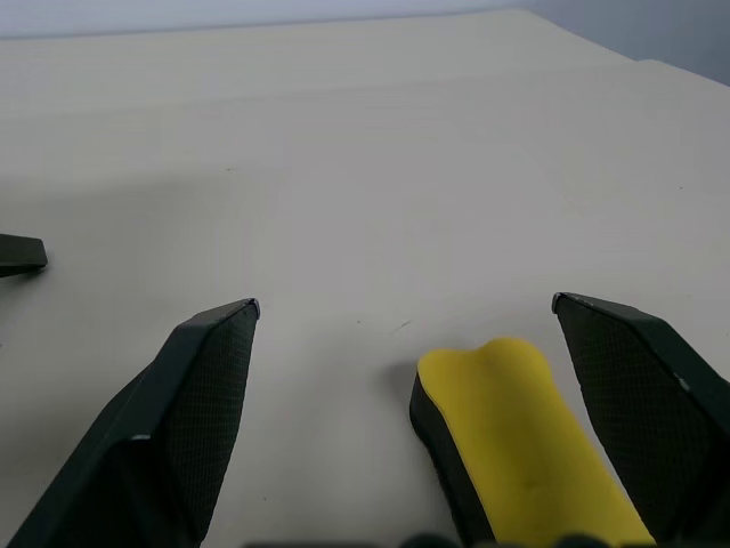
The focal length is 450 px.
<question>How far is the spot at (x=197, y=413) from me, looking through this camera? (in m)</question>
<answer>0.068 meters.</answer>
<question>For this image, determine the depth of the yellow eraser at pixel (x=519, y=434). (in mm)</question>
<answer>115 millimeters.</answer>
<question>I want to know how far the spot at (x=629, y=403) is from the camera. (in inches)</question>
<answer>3.0 inches.</answer>
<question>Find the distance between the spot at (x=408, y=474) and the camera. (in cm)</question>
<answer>12.4 centimeters.</answer>
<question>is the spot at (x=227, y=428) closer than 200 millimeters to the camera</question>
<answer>Yep.</answer>
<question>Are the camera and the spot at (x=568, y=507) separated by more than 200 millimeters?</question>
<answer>Nope.</answer>
